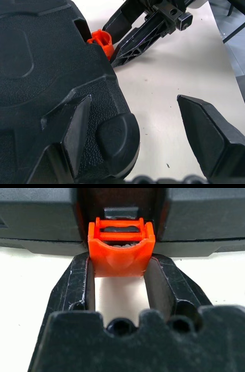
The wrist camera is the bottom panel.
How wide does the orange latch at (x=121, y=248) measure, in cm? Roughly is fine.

Maybe 3 cm.

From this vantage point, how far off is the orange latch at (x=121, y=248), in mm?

That's 87 mm.

